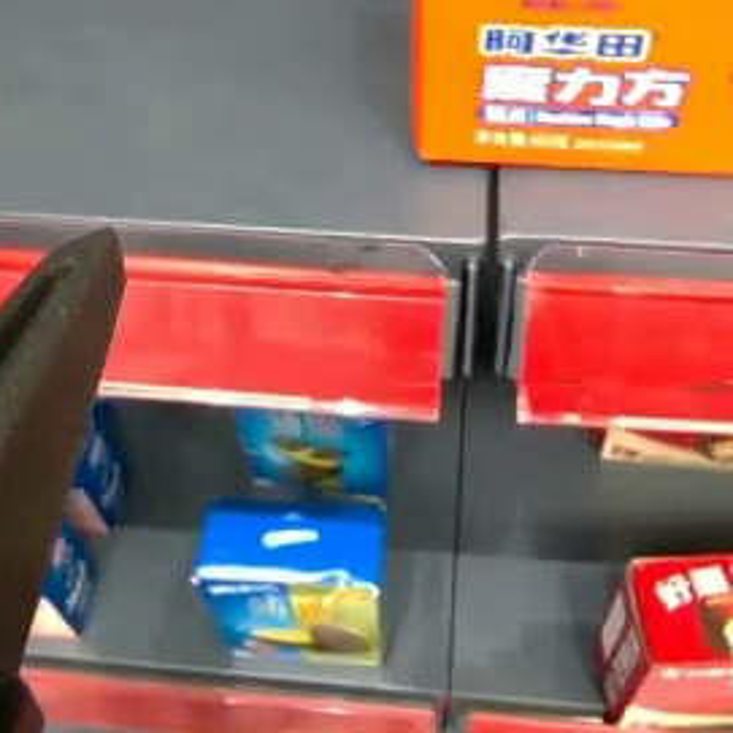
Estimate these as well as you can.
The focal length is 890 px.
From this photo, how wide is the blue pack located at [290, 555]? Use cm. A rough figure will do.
Roughly 10 cm
